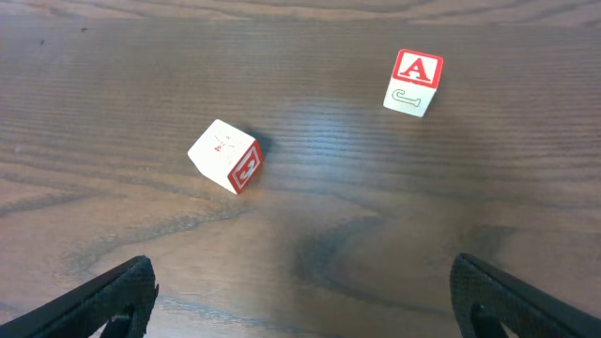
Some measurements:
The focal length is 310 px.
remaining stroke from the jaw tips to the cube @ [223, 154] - 9.4cm
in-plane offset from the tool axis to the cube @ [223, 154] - left by 4.4cm, then up by 0.4cm
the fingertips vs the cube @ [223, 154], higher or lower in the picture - lower
